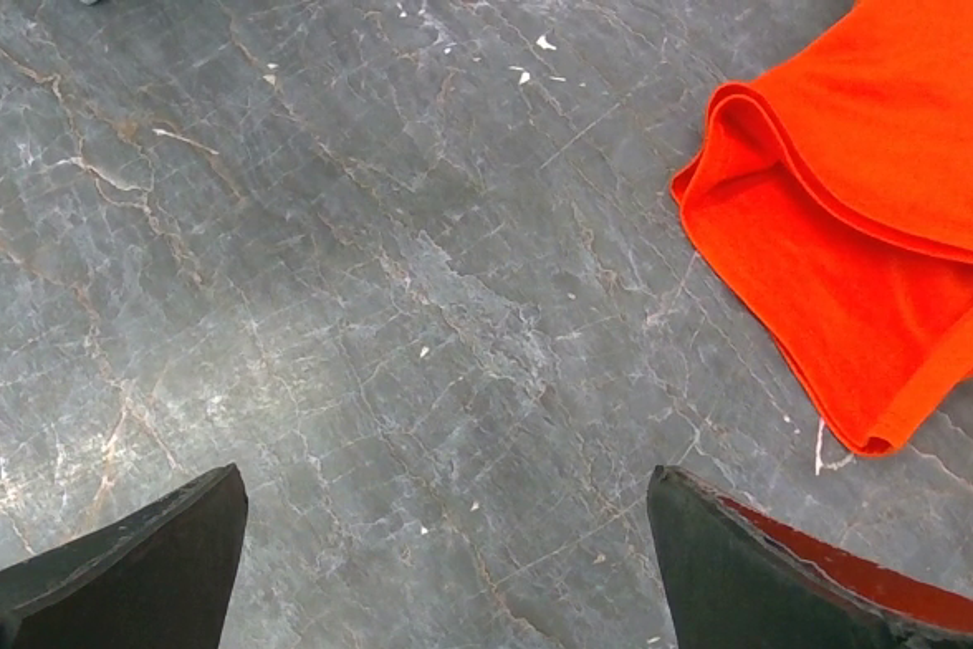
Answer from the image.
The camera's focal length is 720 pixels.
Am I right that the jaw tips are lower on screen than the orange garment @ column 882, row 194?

Yes

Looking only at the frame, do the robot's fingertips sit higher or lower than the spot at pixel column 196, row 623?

Higher

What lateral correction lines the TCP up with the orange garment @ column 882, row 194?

Right by 19.7 centimeters

